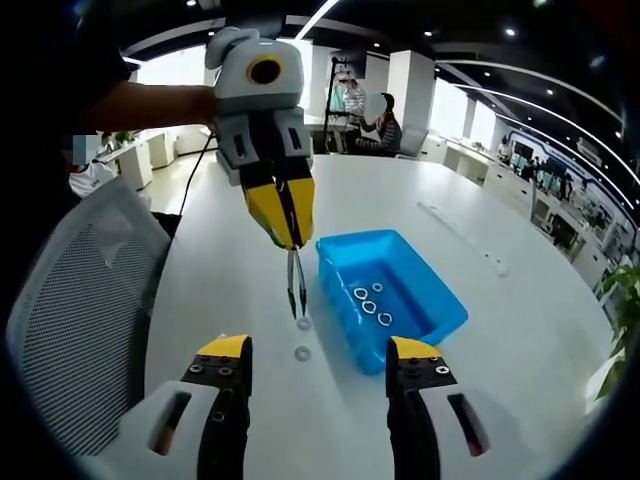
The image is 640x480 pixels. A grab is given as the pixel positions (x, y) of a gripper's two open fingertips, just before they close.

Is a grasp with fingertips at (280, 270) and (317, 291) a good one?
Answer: Yes

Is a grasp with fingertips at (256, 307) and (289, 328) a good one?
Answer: No

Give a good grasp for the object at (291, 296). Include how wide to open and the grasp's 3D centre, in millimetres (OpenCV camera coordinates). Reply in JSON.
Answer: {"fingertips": [[281, 287], [310, 276]], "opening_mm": 28, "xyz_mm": [-22, 32, 179]}

